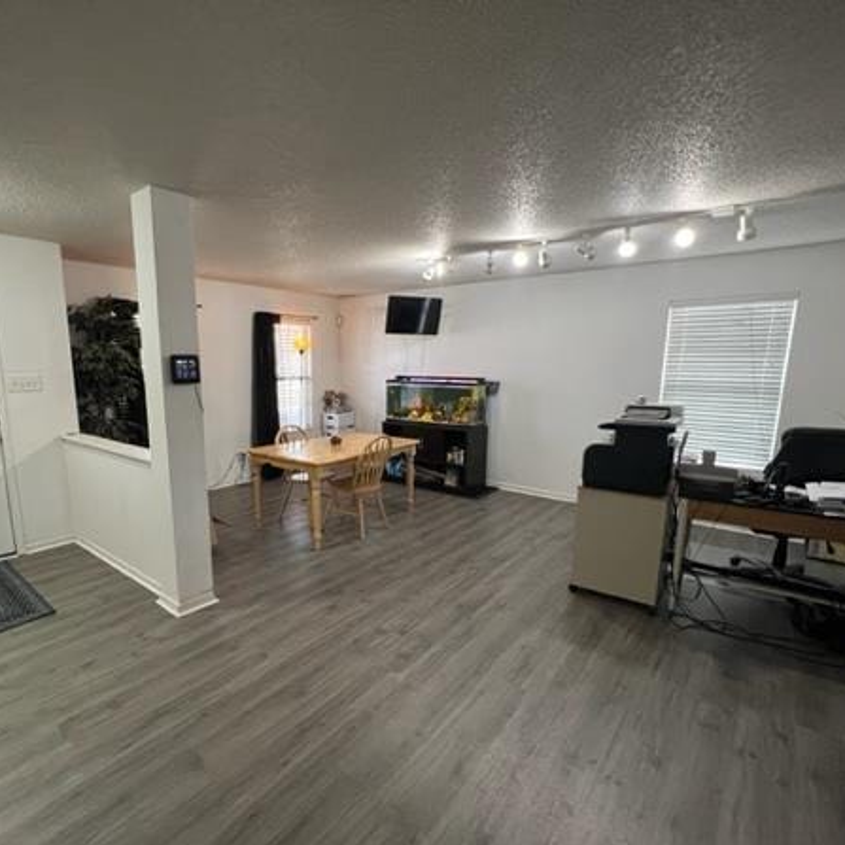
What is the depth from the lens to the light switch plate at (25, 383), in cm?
359.0
